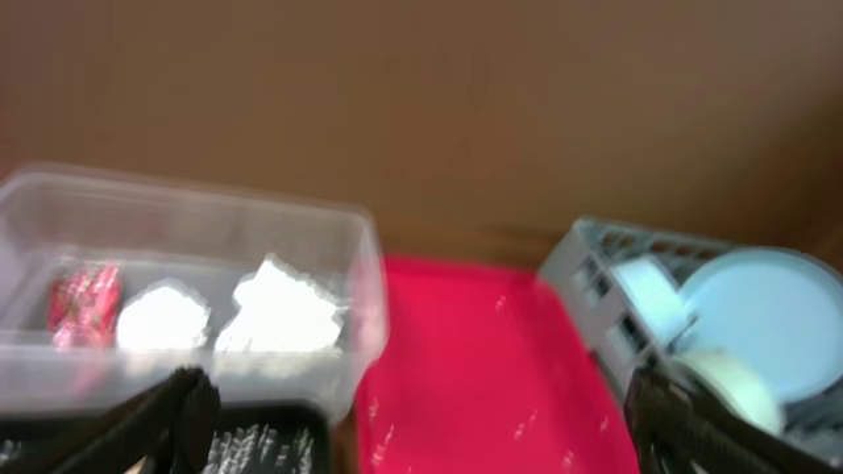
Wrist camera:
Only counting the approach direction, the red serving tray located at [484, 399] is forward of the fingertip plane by 261 mm.
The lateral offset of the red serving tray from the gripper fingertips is 66 mm to the right.
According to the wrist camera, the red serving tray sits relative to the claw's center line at 281 mm down.
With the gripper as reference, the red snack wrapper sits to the left.
